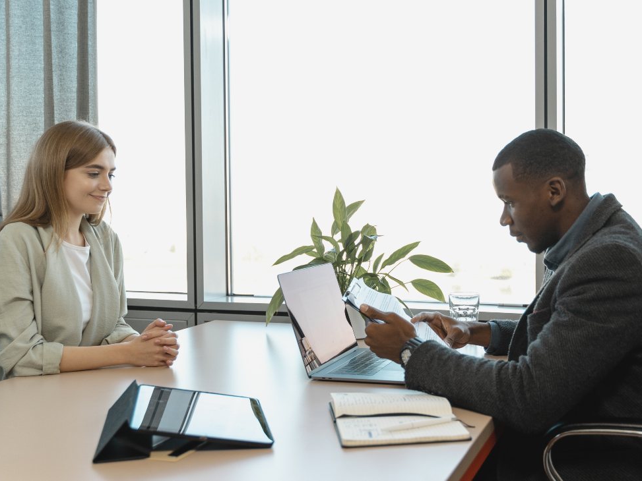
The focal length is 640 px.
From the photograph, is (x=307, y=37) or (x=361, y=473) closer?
(x=361, y=473)

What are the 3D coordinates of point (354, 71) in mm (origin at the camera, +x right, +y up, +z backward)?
(139, 697, -2653)

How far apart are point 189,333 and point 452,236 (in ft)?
3.58

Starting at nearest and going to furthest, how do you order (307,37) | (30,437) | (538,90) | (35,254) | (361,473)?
(361,473) → (30,437) → (35,254) → (538,90) → (307,37)

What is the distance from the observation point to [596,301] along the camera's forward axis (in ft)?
3.65

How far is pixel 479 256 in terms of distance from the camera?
98.2 inches

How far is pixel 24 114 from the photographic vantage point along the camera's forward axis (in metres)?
2.85

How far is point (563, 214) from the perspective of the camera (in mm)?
1332

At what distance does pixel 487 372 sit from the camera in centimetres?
119

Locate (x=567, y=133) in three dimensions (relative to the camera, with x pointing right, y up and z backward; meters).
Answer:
(0.91, 0.39, -2.36)

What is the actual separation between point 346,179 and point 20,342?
150 centimetres

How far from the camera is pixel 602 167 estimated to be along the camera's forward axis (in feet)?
7.55

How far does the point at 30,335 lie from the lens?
152cm

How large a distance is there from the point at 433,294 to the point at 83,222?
3.64 ft

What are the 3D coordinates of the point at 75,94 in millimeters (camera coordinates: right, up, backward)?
(-1055, 628, -2788)

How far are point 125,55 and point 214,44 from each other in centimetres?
47

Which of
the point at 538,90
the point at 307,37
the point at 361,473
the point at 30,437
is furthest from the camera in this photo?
the point at 307,37

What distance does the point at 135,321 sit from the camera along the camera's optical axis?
282 cm

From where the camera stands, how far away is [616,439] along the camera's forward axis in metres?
1.19

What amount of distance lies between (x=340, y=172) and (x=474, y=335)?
113 centimetres

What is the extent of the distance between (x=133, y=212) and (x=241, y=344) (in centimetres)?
134

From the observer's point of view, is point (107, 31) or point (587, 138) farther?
point (107, 31)

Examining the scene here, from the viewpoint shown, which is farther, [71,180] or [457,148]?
[457,148]
